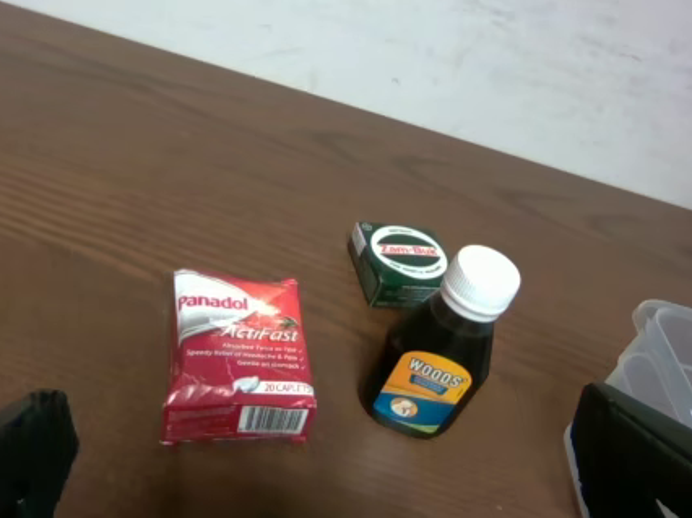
1. Please estimate the fingertips' distance from the brown bottle.
a) 13 in b) 3 in c) 25 in d) 7 in
d)
2. For this image, determine the depth of the green tin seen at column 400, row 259.
a) 14 in b) 3 in c) 7 in
a)
3. Operator question: is the red Panadol box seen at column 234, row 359 on the right of the gripper?
a) Yes b) No
b)
4. what depth is the red Panadol box at
a) 38 in b) 10 in c) 5 in d) 19 in
b)
